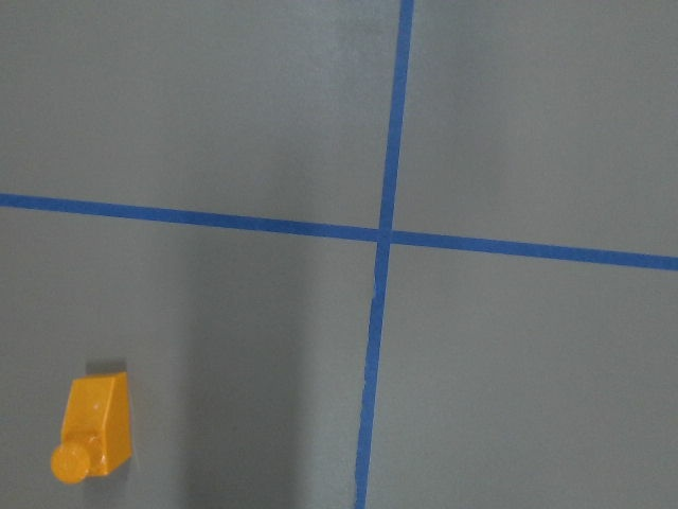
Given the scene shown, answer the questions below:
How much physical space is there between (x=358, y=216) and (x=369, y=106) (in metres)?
0.083

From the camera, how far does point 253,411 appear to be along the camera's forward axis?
0.366 metres

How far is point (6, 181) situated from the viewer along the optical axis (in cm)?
37.5

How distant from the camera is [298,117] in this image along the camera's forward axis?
37.0 centimetres

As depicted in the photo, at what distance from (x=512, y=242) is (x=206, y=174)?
0.235 m

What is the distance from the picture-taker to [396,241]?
366 mm

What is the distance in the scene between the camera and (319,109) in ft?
1.213

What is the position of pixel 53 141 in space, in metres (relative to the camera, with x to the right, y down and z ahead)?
(-0.220, -0.085, 0.375)

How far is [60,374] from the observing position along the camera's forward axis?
1.216 ft

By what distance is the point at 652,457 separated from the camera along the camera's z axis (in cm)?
35.8

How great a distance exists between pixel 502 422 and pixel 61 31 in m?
0.447

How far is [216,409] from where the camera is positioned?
1.204 feet

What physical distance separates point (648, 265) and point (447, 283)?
148 mm

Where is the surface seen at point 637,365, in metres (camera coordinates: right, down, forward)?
(0.218, 0.083, 0.359)

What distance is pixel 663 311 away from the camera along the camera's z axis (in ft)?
1.180

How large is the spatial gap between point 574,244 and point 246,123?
261 millimetres

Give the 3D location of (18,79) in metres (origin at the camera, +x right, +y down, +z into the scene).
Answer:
(-0.249, -0.134, 0.377)

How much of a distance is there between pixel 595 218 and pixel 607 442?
0.540ft
